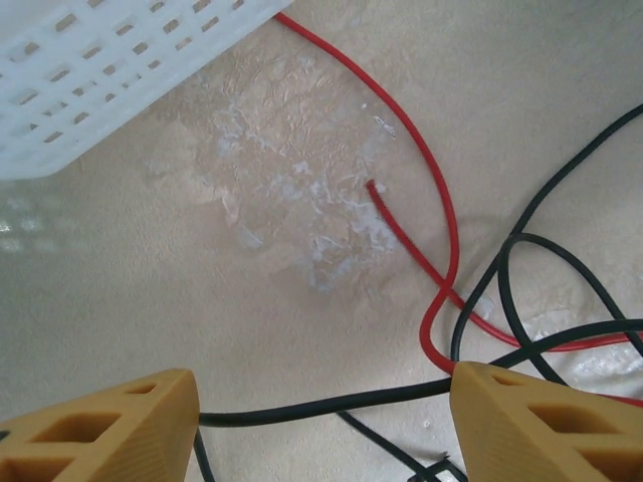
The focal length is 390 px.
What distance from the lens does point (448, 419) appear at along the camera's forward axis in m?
0.145

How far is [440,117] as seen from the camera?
0.513ft

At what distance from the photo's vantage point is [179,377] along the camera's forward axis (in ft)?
0.279

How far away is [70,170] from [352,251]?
0.121 metres

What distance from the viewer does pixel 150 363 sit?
0.499 ft

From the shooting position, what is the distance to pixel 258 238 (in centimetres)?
15.5

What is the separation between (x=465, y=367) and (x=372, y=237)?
0.074m

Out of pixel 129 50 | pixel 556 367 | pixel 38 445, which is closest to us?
pixel 38 445

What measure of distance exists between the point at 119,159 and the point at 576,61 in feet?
0.624

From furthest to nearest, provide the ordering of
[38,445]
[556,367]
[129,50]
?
1. [556,367]
2. [129,50]
3. [38,445]

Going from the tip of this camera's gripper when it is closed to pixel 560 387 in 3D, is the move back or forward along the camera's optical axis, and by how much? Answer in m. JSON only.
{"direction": "back", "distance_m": 0.018}

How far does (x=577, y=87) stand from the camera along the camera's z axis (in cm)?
15.5

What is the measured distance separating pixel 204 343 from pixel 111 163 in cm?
8.4

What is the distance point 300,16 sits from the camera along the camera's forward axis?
0.163 meters

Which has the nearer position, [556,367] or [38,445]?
[38,445]

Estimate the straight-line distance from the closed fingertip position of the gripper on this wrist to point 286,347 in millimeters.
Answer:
59

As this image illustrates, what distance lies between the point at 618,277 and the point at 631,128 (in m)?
0.059

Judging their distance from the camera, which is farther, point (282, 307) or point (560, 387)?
point (282, 307)

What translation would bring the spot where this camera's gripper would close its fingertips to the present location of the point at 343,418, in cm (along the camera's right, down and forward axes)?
(0.9, 3.3, 5.2)

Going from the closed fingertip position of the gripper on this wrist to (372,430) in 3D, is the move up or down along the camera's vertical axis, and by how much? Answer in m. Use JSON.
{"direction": "down", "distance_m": 0.038}

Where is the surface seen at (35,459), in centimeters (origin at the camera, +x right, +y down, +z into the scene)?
(-4.2, 3.3, 5.8)

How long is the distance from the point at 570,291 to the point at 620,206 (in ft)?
0.128

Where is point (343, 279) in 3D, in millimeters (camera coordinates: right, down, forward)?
(10, 16, 152)

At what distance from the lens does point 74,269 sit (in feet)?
0.515

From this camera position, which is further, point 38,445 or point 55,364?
point 55,364

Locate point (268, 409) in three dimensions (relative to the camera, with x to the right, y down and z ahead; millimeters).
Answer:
(-18, 65, 148)

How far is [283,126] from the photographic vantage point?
0.159m
